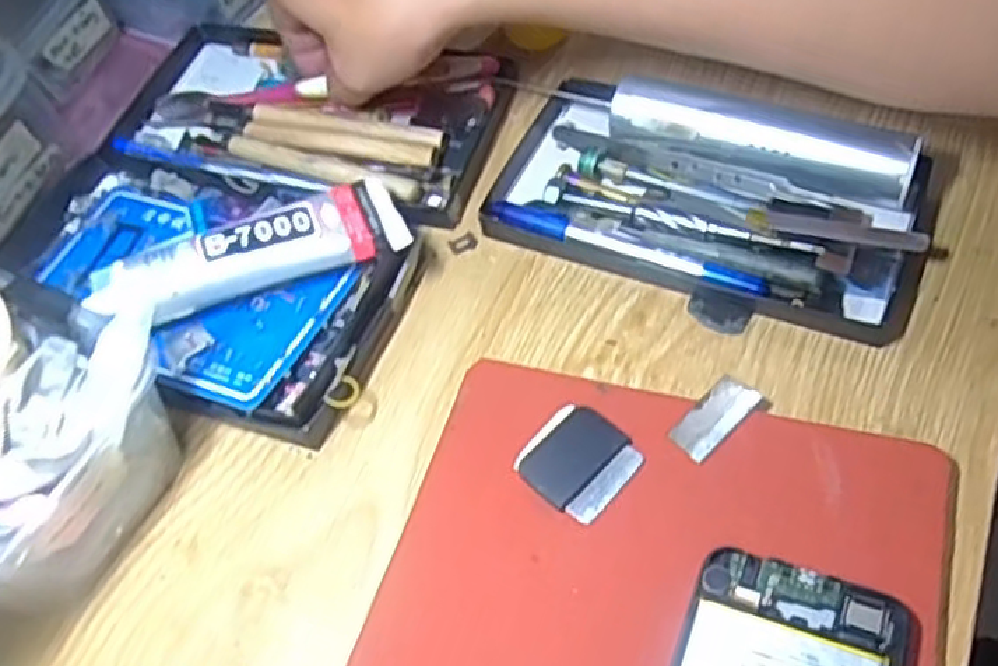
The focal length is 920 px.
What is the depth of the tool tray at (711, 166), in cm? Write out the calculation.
Edge pixels: (499, 174), (924, 267)
Real size ≈ 20.5 cm
Size in pixels = √((924 - 499)² + (267 - 174)²) = 435 px
Distance = focal length · real size / size in pixels = 920 · 20.5 / 435 = 43.4 cm
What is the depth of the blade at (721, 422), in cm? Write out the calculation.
Edge pixels: (686, 455), (753, 387)
Real size ≈ 3.8 cm
Size in pixels = √((753 - 686)² + (455 - 387)²) = 95 px
Distance = focal length · real size / size in pixels = 920 · 3.8 / 95 = 36.8 cm
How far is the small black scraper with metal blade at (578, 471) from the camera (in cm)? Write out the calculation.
Edge pixels: (612, 422), (545, 501)
Real size ≈ 4.0 cm
Size in pixels = √((612 - 545)² + (501 - 422)²) = 104 px
Distance = focal length · real size / size in pixels = 920 · 4.0 / 104 = 35.4 cm
